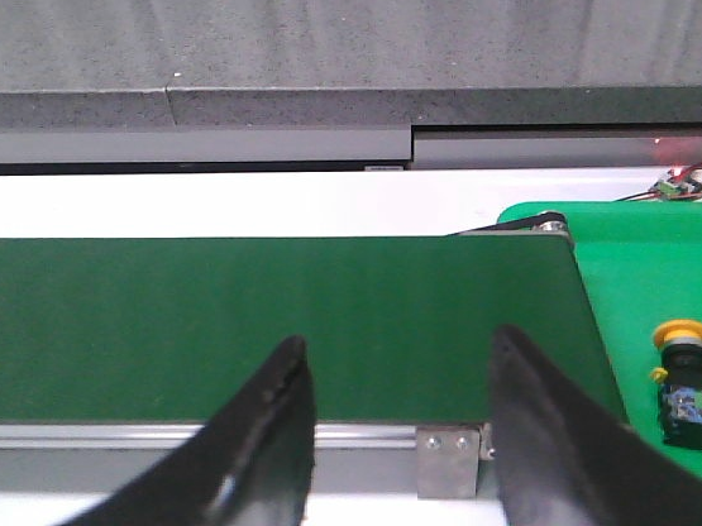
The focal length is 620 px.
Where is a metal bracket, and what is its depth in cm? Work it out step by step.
Position in the image: (449, 450)
Edge pixels: (418, 462), (478, 462)
Size in pixels = 478 - 418 = 60 px
Real size ≈ 3.2 cm
Depth = focal length * real size / size in pixels = 620 * 3.2 / 60 = 33.1 cm
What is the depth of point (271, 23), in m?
0.67
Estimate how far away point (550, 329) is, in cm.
37.0
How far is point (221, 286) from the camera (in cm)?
40.1
